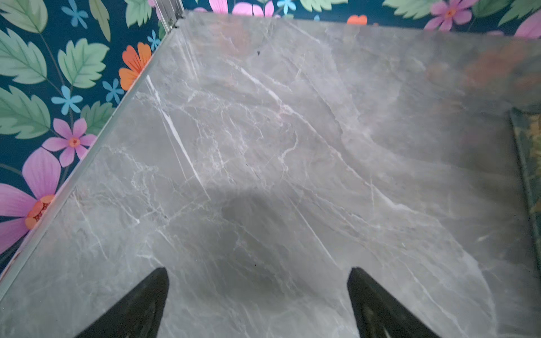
is the spot at pixel x=195, y=80 nearer to camera compared to the spot at pixel x=364, y=180
Return a boolean.
false
Is the spot at pixel x=100, y=271 out past 4 inches from the camera? Return a boolean.
true
At what distance from the camera does the spot at pixel x=377, y=245 appear? [inches] Tell me briefly.
The depth is 6.4 inches.
The spot at pixel x=364, y=180 is how far from the spot at pixel x=195, y=80? [inches] Tell me briefly.
The distance is about 9.9 inches.
